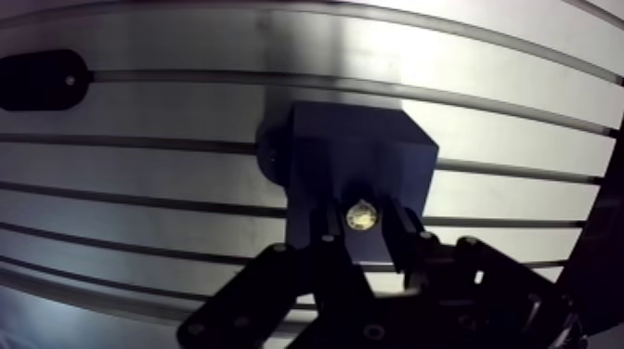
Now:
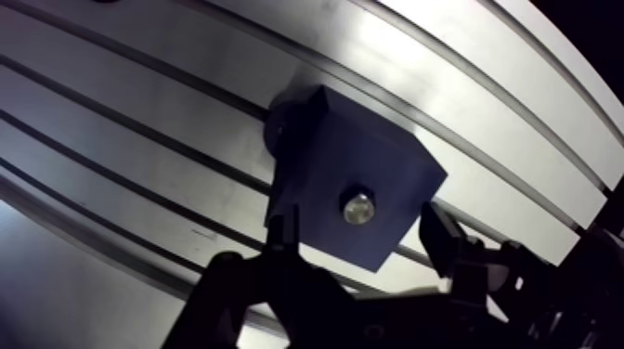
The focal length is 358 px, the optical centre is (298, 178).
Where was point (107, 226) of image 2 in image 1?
[161, 294]
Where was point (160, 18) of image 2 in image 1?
[123, 100]
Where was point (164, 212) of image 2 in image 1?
[204, 265]
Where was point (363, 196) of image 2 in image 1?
[363, 201]
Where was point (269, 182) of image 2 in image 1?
[284, 206]
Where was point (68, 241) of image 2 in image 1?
[132, 319]
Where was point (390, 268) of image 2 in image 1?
hidden
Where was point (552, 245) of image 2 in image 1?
[589, 158]
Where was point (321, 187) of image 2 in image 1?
[316, 205]
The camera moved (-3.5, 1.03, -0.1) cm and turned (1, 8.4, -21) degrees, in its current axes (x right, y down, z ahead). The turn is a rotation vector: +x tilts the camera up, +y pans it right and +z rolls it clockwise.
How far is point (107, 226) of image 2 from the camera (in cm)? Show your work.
Same point in image 1: (161, 294)
Lens distortion: too large to triangulate
Depth by eye ≈ 28.7 cm
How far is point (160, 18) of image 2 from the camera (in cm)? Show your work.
Same point in image 1: (123, 100)
Lens distortion: too large to triangulate
Depth by eye ≈ 21.2 cm
